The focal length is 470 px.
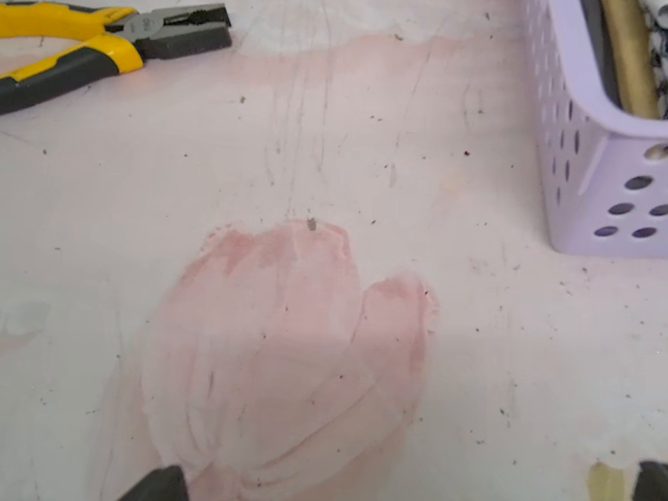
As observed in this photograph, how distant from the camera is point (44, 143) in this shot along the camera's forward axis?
26.3cm

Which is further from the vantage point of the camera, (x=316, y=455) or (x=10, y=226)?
(x=10, y=226)

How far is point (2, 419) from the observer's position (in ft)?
0.64

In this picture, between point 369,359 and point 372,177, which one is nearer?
point 369,359

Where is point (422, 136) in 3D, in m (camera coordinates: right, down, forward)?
(0.045, -0.053, 0.229)

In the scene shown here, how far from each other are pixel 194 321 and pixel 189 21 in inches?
6.57

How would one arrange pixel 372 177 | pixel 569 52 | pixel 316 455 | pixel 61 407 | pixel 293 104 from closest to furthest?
pixel 569 52, pixel 316 455, pixel 61 407, pixel 372 177, pixel 293 104

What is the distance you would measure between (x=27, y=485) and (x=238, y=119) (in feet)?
0.53

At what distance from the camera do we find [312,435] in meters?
0.17

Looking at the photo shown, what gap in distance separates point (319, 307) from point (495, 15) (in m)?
0.20

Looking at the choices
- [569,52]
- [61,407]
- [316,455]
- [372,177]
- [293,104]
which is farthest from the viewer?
[293,104]

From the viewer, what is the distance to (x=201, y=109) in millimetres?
260

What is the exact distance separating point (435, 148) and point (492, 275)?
0.07 meters

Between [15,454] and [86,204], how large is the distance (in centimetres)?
10.0

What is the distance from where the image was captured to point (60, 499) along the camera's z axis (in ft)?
0.59

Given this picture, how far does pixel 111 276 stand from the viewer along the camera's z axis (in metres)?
0.22

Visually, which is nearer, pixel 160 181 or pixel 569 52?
pixel 569 52

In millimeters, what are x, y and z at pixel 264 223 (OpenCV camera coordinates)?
(-29, -12, 219)

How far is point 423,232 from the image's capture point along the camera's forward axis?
0.20 m

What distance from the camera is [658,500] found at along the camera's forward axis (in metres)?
0.08

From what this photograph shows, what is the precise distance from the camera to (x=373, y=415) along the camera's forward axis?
172 mm

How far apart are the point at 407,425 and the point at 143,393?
0.320 feet

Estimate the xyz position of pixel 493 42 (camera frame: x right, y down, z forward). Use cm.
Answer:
(9.1, -11.2, 25.5)
